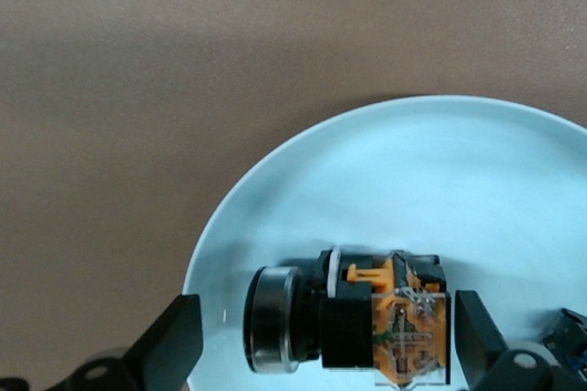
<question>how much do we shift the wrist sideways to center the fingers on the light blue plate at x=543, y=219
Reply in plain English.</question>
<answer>0.08 meters to the right, roughly.</answer>
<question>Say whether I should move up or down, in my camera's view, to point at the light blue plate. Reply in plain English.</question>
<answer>Head up to aim at the light blue plate.</answer>
